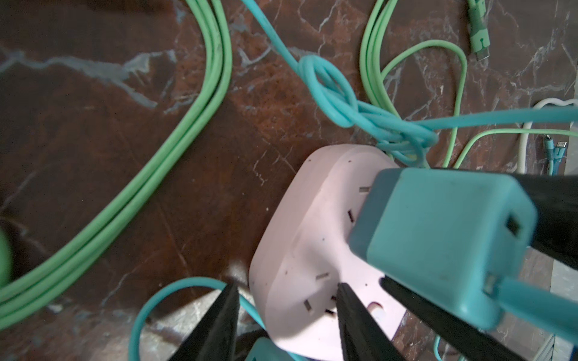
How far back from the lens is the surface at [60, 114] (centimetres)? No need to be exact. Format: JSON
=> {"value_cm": 7}
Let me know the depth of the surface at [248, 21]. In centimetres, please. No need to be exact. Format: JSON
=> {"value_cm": 9}
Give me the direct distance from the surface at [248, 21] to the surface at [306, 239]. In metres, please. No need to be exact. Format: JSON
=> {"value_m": 0.10}
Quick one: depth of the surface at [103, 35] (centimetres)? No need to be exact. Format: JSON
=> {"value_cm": 7}
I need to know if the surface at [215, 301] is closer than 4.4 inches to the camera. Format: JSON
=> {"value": true}
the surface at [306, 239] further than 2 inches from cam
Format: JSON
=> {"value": true}
